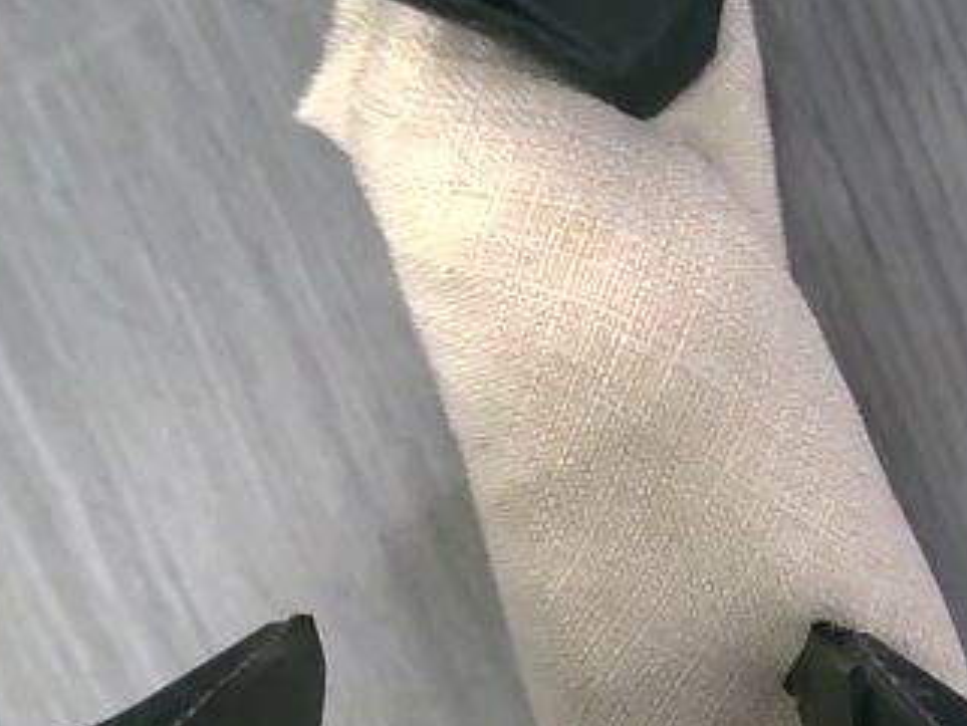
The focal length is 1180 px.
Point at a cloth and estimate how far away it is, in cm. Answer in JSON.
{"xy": [685, 507], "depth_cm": 14.4}
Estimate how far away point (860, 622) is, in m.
0.15
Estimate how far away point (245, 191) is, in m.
0.17
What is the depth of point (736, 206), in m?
0.15
